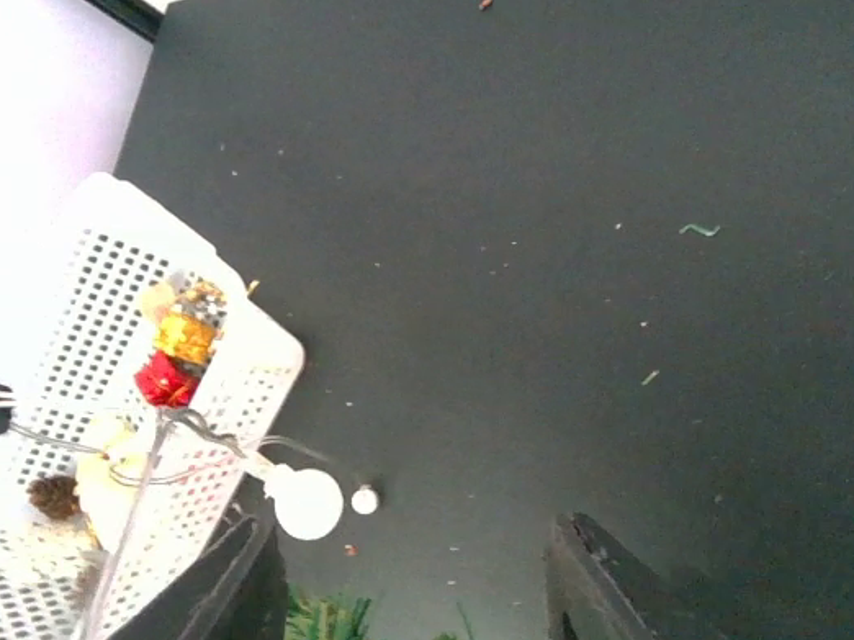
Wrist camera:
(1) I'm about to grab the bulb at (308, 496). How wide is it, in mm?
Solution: I'd put it at 46 mm.
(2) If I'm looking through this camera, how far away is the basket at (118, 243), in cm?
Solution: Around 55 cm.
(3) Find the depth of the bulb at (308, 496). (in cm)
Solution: I'd estimate 43 cm.
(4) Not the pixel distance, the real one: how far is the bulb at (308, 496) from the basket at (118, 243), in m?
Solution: Roughly 0.29 m.
